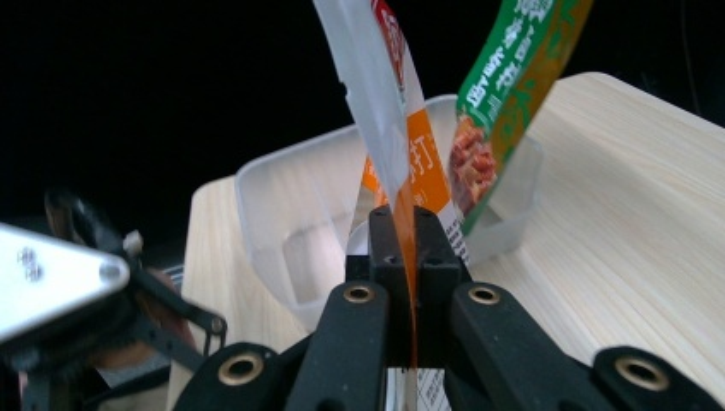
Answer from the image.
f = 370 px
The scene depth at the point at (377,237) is 8.9 centimeters.
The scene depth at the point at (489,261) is 33.1 centimeters.
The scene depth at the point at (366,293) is 7.1 centimeters.
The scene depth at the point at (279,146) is 104.4 centimeters.
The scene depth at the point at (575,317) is 28.0 centimeters.
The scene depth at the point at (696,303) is 27.2 centimeters.
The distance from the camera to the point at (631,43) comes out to 116.5 centimeters.
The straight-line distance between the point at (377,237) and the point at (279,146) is 99.8 centimeters.
